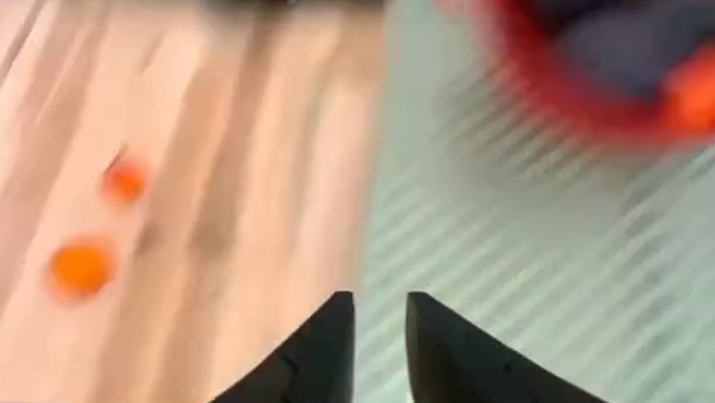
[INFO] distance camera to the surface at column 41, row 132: 43 cm
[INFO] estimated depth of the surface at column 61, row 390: 33 cm
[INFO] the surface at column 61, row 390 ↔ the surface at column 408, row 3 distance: 46 cm
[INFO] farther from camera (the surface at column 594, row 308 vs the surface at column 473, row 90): the surface at column 473, row 90
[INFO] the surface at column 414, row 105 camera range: 45 cm
